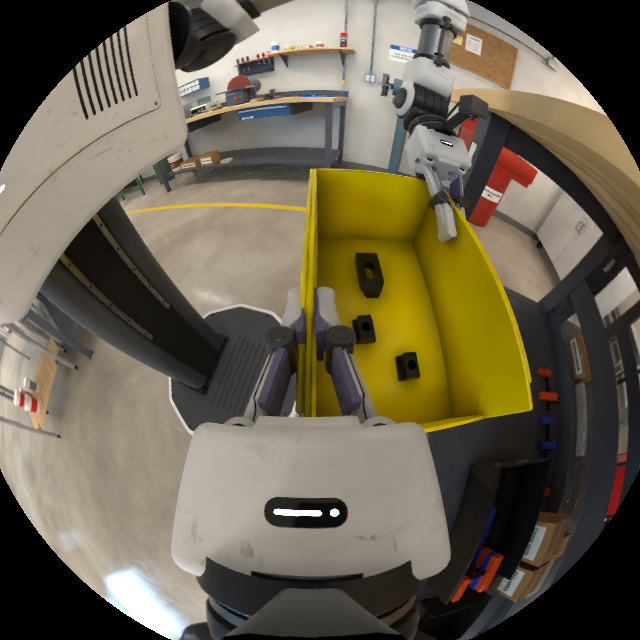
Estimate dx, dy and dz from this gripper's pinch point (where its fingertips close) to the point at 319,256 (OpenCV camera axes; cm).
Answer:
(0.5, -8.6, 15.4)

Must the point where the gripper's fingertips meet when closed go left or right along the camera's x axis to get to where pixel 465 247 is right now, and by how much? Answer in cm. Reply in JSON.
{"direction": "right", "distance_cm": 15.4}

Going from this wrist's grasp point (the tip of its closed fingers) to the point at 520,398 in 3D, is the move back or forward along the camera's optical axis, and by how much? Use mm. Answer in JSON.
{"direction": "back", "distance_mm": 37}

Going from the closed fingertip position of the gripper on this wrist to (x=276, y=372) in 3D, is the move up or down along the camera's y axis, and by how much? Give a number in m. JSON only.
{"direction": "down", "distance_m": 0.025}

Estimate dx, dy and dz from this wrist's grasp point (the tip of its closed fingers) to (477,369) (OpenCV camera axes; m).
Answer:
(0.154, 0.050, 0.022)

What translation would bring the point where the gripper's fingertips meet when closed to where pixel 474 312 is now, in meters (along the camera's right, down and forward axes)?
(0.154, -0.004, 0.030)

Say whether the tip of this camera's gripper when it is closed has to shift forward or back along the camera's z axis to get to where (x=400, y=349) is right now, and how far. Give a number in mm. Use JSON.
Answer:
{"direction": "forward", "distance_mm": 93}

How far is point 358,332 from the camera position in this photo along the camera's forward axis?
0.23 metres

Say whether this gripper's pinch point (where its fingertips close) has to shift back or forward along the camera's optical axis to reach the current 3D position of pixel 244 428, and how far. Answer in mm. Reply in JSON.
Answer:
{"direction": "back", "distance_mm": 83}

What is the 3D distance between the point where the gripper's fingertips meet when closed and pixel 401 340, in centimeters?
14.3

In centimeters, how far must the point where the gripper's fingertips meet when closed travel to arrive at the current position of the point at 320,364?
10.0

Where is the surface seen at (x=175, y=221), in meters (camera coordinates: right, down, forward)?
(-1.419, -0.967, 1.595)

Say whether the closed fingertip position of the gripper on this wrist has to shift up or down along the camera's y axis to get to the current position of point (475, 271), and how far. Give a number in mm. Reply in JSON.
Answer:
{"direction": "up", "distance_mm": 43}

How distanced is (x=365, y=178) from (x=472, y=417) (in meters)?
0.28

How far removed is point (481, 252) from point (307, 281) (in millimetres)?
162

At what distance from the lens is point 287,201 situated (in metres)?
1.64

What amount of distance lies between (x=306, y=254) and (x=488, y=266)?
158 millimetres

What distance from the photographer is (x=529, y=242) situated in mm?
1644

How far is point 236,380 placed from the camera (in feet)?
2.22

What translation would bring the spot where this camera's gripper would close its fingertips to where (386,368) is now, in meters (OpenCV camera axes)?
(0.078, 0.056, 0.084)
